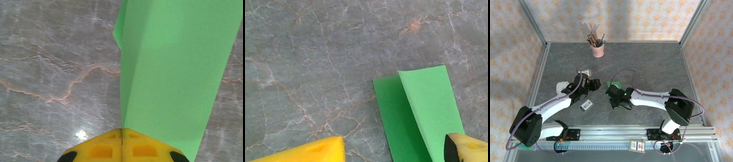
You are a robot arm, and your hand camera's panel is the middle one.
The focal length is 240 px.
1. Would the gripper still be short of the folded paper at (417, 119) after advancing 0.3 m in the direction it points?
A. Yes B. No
B
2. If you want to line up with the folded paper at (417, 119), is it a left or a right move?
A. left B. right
B
